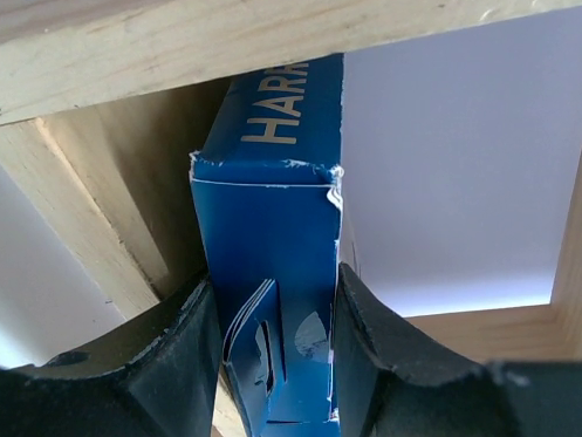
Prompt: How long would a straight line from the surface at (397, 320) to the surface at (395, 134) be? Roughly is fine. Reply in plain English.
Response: About 0.27 m, straight-line.

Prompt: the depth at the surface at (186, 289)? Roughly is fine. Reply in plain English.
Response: It's about 0.11 m away.

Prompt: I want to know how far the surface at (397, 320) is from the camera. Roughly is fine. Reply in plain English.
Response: The surface at (397, 320) sits about 0.10 m away.

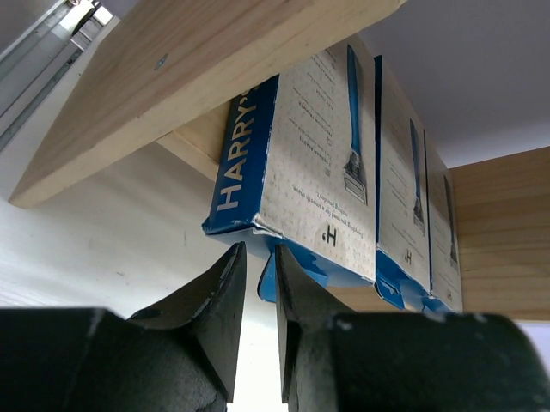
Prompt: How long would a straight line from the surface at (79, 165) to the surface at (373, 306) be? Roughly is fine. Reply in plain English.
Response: About 0.38 m, straight-line.

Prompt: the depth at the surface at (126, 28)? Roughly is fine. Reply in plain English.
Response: It's about 0.28 m away.

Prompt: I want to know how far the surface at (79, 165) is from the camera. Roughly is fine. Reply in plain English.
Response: The surface at (79, 165) sits about 0.19 m away.

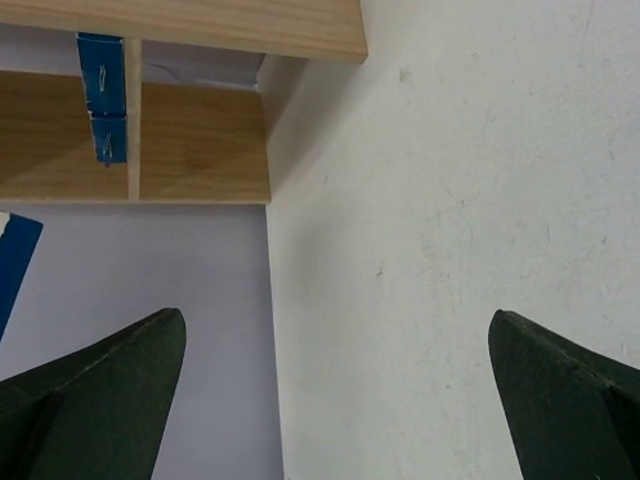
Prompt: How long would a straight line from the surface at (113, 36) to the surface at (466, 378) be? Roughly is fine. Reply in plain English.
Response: About 0.38 m, straight-line.

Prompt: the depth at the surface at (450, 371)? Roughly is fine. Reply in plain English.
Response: It's about 0.36 m away.

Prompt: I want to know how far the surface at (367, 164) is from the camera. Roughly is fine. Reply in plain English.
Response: The surface at (367, 164) sits about 0.48 m away.

